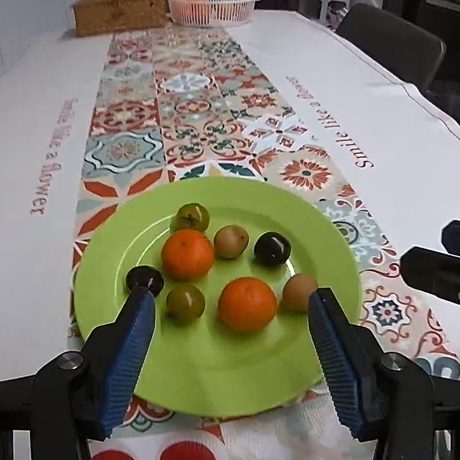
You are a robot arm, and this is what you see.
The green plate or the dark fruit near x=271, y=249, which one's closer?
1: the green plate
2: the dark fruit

1

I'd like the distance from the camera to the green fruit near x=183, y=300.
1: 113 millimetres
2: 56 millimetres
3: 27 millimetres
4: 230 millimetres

4

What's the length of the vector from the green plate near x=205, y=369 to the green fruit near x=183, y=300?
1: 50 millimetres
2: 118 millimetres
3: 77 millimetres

1

